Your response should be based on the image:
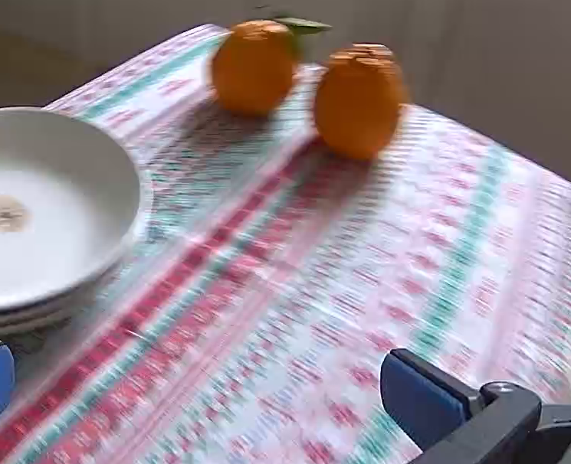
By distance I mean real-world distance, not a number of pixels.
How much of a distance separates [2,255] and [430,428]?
11.26 inches

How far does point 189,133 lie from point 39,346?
0.748 ft

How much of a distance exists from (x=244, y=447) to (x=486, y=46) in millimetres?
925

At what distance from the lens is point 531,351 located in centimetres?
35.0

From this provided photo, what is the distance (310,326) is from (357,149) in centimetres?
17.0

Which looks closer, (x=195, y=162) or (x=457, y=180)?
(x=195, y=162)

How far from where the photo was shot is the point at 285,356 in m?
0.315

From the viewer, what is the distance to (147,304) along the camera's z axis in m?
0.321

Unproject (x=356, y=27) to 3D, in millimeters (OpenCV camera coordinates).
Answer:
(147, -397, 1065)

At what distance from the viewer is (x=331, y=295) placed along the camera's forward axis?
1.161 feet

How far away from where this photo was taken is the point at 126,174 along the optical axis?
1.123 feet

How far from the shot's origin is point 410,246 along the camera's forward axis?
40.3cm

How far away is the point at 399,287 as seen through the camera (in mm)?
371

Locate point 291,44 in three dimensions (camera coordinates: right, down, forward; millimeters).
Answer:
(8, -154, 453)

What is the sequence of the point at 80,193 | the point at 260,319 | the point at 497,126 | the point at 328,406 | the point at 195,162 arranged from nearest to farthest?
1. the point at 328,406
2. the point at 260,319
3. the point at 80,193
4. the point at 195,162
5. the point at 497,126

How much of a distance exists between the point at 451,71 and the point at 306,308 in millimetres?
835

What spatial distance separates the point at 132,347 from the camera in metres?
0.299

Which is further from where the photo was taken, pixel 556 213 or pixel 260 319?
pixel 556 213

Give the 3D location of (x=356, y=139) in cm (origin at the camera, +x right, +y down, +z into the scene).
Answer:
(5.6, -7.1, 44.0)

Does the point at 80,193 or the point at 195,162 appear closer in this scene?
the point at 80,193

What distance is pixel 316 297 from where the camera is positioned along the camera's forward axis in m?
0.351

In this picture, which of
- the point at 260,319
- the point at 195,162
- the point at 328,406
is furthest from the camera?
the point at 195,162

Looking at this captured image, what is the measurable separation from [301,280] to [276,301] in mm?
25
